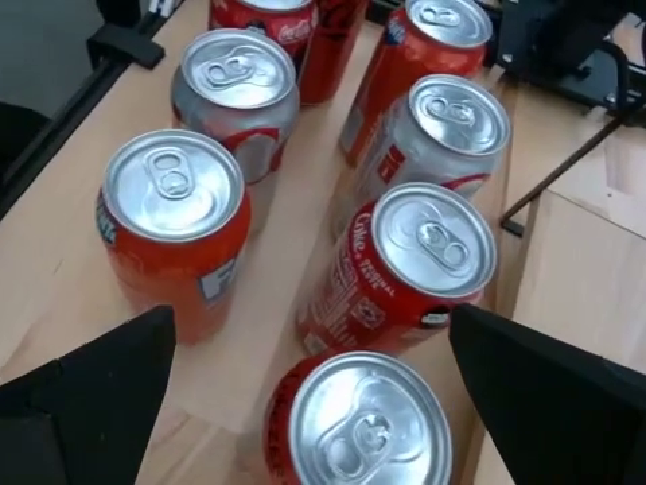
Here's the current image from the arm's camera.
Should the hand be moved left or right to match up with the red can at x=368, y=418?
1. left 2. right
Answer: 2.
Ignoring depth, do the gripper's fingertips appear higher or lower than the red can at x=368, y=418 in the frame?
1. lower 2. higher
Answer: 2.
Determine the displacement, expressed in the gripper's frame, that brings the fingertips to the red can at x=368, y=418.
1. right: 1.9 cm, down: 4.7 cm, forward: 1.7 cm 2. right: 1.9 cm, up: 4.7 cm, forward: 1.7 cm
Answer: 1.
